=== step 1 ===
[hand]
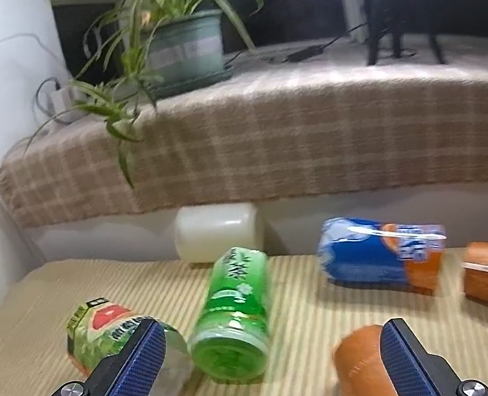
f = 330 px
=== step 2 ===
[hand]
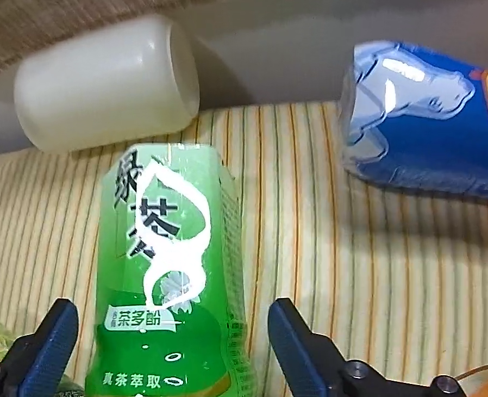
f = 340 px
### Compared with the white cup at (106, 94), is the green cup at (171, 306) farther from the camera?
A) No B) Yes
A)

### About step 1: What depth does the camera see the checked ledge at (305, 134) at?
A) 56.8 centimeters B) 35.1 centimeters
B)

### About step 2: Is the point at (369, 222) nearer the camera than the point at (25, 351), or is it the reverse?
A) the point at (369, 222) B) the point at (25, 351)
B)

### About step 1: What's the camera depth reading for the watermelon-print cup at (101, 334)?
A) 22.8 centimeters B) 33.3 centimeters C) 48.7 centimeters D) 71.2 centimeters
A)

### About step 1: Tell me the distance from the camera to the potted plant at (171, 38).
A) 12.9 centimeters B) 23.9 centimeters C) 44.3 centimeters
C)

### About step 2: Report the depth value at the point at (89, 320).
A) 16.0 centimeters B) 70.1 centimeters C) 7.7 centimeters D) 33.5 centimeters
A)

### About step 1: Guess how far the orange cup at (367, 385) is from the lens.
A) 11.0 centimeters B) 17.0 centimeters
B)

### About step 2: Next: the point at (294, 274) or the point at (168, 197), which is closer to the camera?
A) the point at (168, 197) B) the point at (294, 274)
A)

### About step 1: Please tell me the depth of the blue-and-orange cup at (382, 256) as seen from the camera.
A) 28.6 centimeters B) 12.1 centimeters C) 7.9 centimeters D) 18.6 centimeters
A)

